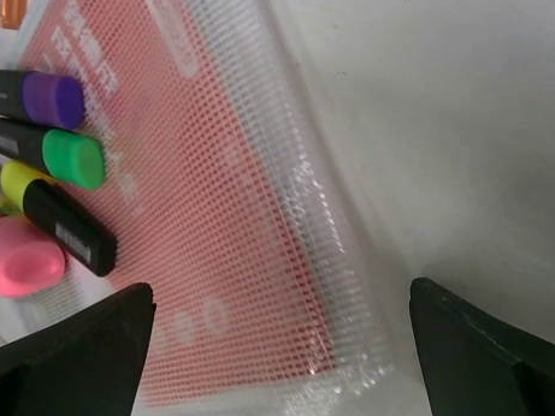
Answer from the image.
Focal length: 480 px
[INFO] TCP lateral offset to the green highlighter at (70,156) (mm): left 105
[INFO] TCP lateral offset to the purple highlighter at (40,99) (mm): left 121
[INFO] the green highlighter at (70,156) axial distance ahead of gripper (mm): 93
